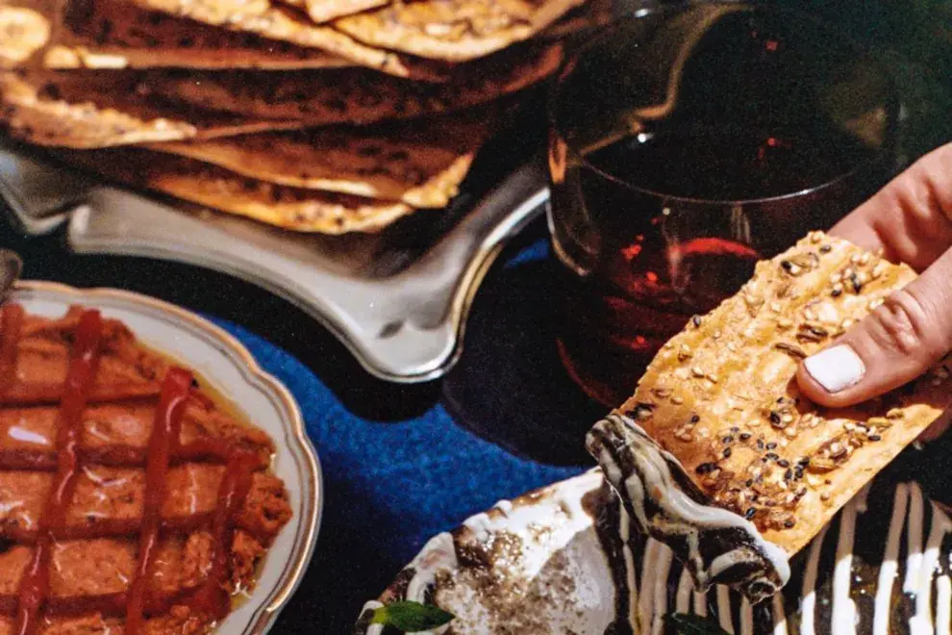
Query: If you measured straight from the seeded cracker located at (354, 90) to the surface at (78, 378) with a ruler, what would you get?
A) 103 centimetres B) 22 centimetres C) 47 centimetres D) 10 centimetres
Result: D)
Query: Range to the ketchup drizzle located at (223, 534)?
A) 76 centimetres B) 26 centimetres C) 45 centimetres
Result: B)
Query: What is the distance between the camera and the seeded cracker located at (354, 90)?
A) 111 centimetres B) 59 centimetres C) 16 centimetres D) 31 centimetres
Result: D)
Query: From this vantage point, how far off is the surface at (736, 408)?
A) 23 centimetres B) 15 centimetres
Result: A)
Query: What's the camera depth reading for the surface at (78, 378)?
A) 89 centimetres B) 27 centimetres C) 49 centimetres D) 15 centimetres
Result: B)
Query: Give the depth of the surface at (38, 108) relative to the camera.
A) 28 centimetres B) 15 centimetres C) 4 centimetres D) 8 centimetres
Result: A)
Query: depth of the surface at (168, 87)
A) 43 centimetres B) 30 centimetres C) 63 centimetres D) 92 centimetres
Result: B)
